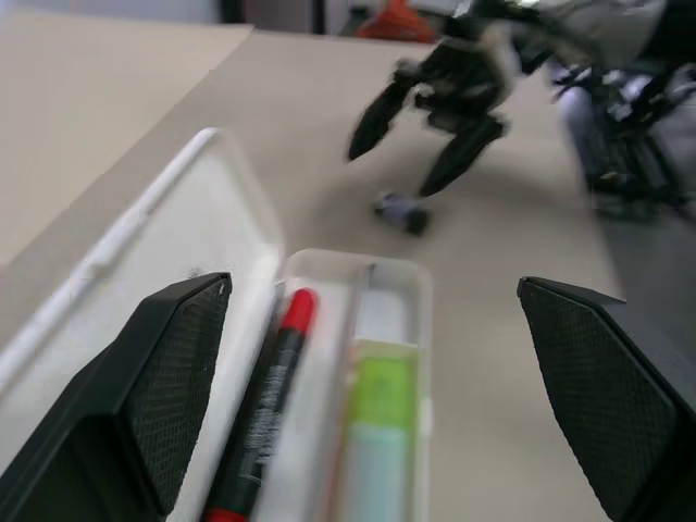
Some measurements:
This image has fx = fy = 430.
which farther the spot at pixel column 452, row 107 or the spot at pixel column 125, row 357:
the spot at pixel column 452, row 107
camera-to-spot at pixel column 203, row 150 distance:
20.3 cm
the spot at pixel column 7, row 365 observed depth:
11.3 cm
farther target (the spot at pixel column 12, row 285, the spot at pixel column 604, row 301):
the spot at pixel column 12, row 285
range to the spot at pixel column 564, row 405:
8.2 cm
